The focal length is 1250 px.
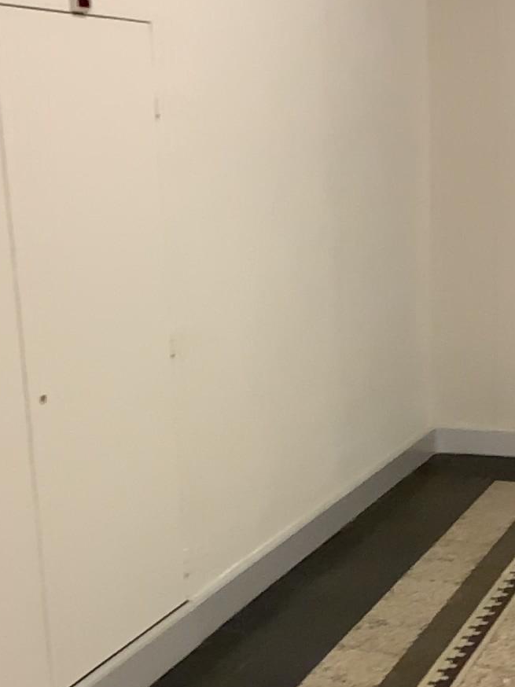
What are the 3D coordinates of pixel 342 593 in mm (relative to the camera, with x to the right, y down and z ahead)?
(269, 794, 3935)

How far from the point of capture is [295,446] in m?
4.30

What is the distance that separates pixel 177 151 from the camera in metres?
3.51

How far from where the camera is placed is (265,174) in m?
4.04

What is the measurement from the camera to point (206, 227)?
3684 mm

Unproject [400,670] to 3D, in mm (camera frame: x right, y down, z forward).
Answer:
(391, 889, 3362)

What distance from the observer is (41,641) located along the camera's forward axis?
2.97 metres

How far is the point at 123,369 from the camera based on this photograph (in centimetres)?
328

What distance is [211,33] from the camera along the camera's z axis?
367 centimetres

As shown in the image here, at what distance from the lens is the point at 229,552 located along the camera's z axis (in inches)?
153

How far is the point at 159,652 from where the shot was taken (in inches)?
134
